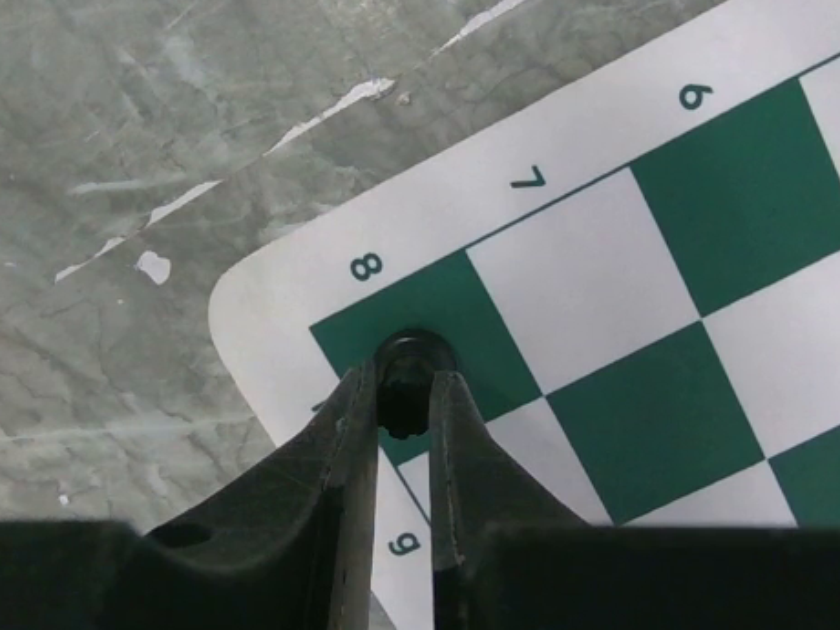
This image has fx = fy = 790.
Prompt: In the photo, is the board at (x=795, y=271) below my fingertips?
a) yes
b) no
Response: b

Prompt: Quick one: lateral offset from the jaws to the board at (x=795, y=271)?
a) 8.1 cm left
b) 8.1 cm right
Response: b

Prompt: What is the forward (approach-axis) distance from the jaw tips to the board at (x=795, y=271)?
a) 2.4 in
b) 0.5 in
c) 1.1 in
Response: c

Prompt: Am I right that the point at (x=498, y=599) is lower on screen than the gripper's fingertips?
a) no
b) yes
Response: b

